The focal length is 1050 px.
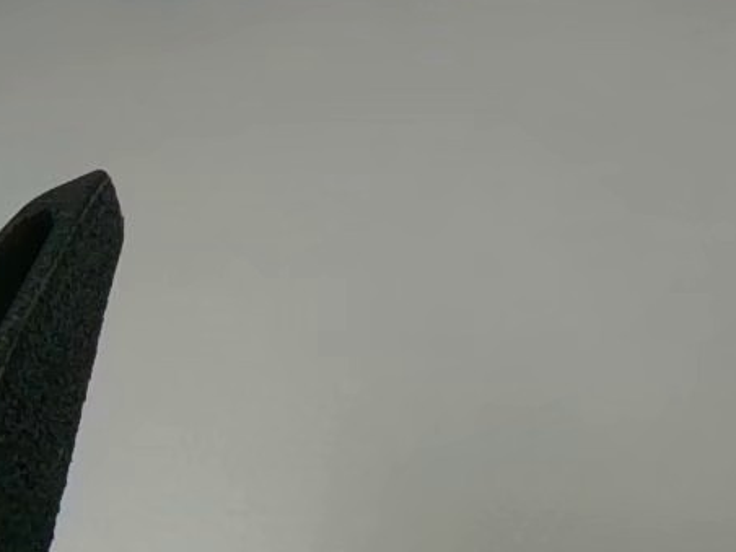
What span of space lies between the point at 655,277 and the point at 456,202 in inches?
2.61

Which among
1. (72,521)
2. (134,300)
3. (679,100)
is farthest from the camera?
(679,100)

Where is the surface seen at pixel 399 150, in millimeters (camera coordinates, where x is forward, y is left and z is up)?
(345, -11, 41)

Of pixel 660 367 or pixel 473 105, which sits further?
pixel 473 105

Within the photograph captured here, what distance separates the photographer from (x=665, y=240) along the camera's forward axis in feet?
0.987

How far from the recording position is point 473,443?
256 mm

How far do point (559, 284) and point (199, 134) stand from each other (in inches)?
5.49

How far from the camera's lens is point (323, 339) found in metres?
0.286

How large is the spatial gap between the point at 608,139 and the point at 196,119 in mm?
141

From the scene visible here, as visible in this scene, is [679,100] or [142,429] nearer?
[142,429]

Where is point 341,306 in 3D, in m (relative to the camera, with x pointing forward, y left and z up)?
(0.295, 0.007, -0.008)

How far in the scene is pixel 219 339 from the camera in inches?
11.43

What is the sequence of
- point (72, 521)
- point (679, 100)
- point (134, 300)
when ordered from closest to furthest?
point (72, 521), point (134, 300), point (679, 100)

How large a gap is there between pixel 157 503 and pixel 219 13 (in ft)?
0.757

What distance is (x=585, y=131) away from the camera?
34.3 centimetres

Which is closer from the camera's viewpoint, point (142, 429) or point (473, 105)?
point (142, 429)

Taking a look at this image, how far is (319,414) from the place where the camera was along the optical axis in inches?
10.53

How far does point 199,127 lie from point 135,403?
121mm

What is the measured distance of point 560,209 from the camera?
31.5cm

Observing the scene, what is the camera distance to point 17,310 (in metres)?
0.101

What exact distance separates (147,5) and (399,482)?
0.850ft

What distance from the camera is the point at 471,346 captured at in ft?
0.914

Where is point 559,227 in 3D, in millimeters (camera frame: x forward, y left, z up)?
(310, -58, 15)
